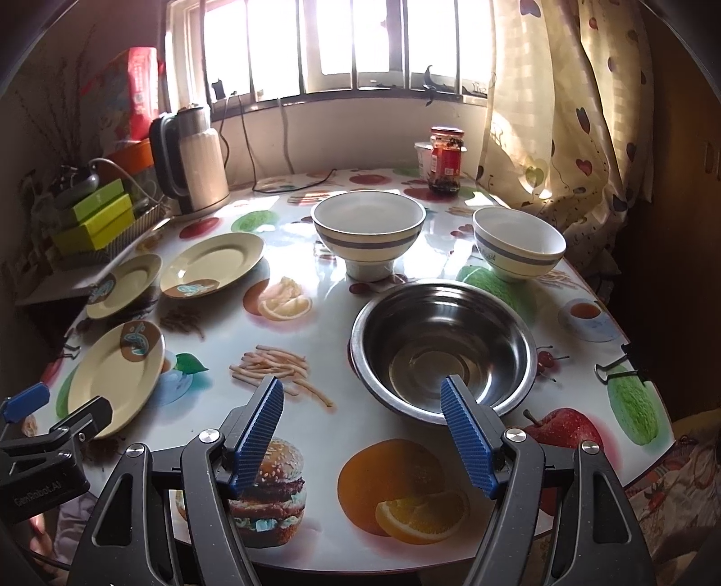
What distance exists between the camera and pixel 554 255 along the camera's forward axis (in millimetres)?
218

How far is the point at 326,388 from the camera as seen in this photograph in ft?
0.65

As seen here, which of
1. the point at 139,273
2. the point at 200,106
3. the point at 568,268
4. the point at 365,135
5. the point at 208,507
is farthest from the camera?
the point at 365,135

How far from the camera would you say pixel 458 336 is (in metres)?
0.22

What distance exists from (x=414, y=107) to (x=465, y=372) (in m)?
0.70

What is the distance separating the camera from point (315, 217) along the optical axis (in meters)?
0.26

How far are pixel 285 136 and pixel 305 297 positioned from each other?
0.60 metres

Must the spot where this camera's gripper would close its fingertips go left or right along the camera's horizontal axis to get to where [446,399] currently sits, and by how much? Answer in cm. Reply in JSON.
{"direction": "right", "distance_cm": 3.4}

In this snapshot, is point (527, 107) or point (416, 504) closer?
point (416, 504)

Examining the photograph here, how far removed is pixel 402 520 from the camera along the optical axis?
0.406 feet

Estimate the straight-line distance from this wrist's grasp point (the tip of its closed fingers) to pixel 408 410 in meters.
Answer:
0.04

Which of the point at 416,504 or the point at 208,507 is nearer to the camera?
the point at 208,507

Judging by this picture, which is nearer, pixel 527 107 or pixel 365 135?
pixel 527 107

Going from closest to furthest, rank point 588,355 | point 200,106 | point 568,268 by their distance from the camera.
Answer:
point 588,355
point 568,268
point 200,106

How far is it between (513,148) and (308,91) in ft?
1.83

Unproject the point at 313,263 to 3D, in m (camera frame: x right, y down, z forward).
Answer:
(-0.055, -0.051, 0.324)

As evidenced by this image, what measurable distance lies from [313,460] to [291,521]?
0.04 metres

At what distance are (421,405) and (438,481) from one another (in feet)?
0.18

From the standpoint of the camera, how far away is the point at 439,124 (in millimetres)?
611

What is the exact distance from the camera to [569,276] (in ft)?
0.94

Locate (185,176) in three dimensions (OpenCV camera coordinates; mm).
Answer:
(-347, -260, 427)

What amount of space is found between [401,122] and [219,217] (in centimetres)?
51.8

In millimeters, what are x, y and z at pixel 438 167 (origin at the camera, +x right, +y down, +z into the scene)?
(150, -266, 469)

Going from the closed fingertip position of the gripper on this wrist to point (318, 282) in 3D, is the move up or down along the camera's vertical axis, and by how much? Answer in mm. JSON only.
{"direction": "up", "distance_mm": 62}

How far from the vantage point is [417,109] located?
0.59 m

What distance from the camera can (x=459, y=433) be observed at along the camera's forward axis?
0.09 m

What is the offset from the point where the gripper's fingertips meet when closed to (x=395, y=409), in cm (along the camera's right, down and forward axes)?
(1.9, 2.1, 1.8)
